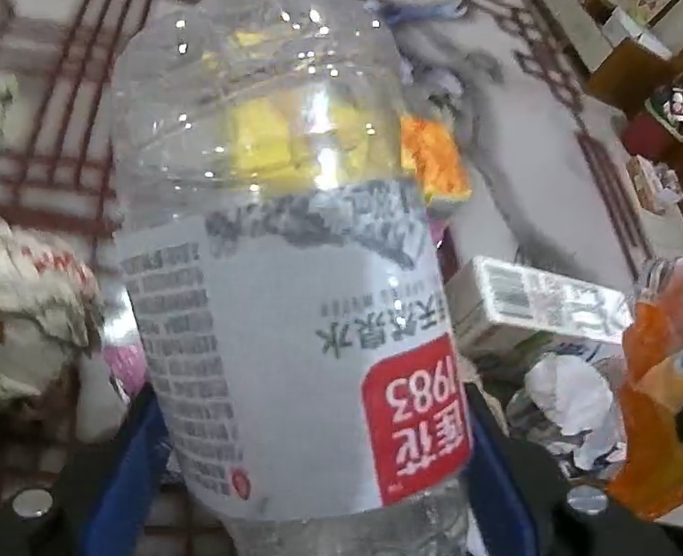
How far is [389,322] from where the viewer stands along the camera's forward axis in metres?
0.082

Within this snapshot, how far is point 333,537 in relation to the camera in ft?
0.283

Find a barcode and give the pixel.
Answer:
(539,302)

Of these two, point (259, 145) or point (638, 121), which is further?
point (638, 121)

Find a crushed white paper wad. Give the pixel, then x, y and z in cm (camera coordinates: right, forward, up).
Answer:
(4, 319), at (-10.4, 14.8, -1.4)

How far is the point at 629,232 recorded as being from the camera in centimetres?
42.7

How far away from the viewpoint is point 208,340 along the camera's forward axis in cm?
8.2

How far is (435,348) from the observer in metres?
0.088

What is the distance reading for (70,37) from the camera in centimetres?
28.7

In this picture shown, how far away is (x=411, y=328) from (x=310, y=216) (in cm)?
2.3

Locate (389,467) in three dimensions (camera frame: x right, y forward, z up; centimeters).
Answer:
(0.8, 8.2, -2.9)

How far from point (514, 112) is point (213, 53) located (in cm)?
41.0

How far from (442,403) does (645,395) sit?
0.098 metres

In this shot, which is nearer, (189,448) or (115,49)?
(189,448)

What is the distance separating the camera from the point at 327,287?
7.9cm

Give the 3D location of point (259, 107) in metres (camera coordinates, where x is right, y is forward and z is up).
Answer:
(-0.012, 0.079, 0.025)

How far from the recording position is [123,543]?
0.078 m

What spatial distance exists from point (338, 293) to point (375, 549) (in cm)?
4.7

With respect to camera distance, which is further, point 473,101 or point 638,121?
point 638,121
